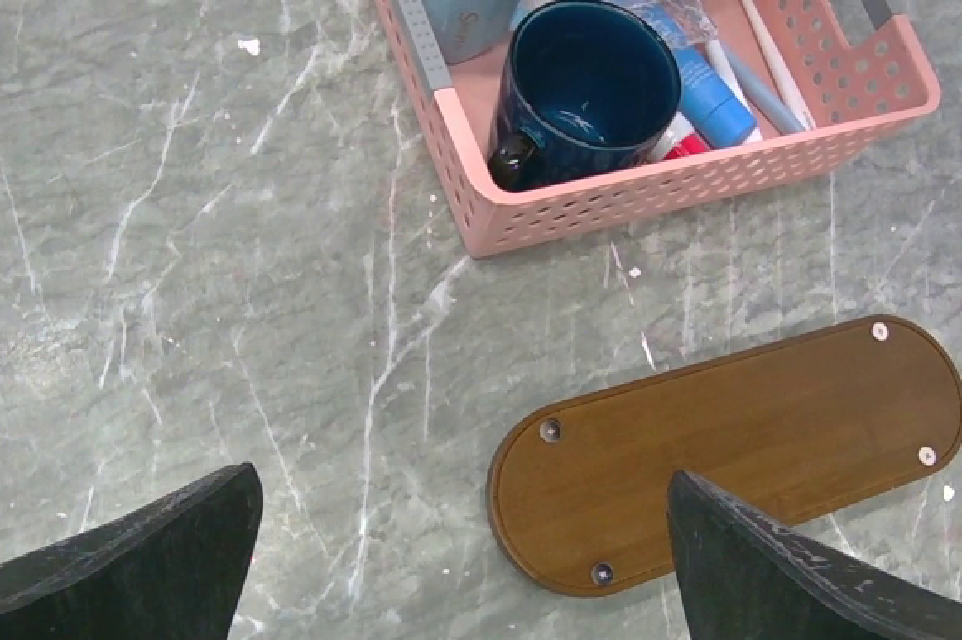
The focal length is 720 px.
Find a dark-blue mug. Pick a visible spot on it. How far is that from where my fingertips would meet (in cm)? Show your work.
Where the fingertips would meet: at (460, 485), depth ≈ 14.9 cm
Dark-blue mug: at (586, 83), depth ≈ 40.7 cm
Ahead = object depth − fingertip depth = 40.7 − 14.9 = 25.8 cm
Right of the fingertips ≈ 6.2 cm
Down from the fingertips ≈ -20.0 cm
Straight-line distance = √(ahead² + right² + down²) = √(25.8² + 6.2² + (-20.0)²) = 33.2 cm
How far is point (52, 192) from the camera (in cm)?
36.4
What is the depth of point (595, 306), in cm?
42.1
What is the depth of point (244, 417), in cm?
36.1
